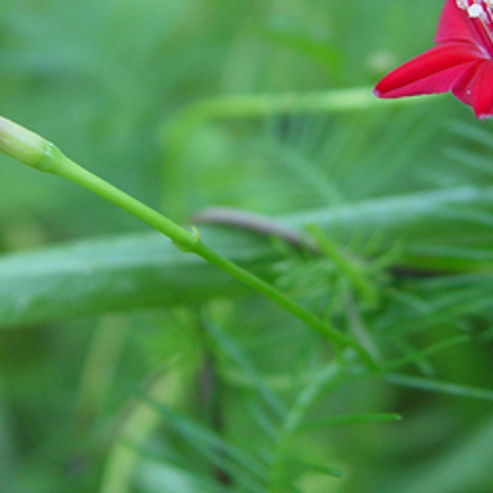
the red petal at 431,71 max extent - 1 cm
the green stem at 148,215 depth - 11 cm
